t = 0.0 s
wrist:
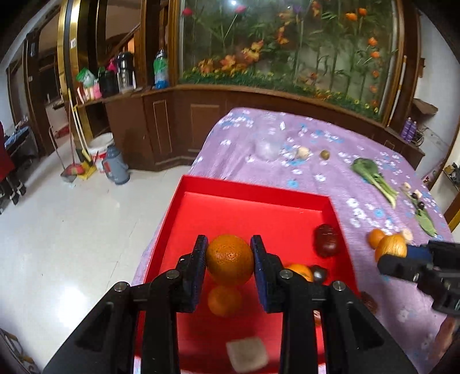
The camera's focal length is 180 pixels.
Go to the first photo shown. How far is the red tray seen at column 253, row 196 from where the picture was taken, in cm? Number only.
26.1
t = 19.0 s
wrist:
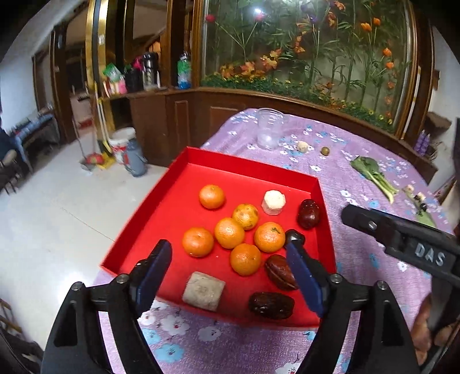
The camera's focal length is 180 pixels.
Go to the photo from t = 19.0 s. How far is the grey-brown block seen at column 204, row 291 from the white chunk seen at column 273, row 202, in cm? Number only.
15.1
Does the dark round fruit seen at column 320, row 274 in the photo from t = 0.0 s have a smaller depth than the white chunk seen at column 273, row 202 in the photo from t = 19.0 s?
Yep.
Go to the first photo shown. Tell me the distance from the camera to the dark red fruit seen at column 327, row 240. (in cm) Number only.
20.1
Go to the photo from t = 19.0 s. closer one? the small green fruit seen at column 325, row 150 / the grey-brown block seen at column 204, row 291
grey-brown block
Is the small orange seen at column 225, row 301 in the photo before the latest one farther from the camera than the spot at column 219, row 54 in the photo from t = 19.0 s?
Nope.
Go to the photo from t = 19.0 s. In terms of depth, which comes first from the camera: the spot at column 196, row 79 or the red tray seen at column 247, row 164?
red tray seen at column 247, row 164
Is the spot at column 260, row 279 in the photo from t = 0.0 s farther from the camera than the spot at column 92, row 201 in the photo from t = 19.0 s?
Nope.
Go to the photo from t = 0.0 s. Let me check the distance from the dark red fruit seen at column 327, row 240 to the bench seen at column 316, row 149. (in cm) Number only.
31.9
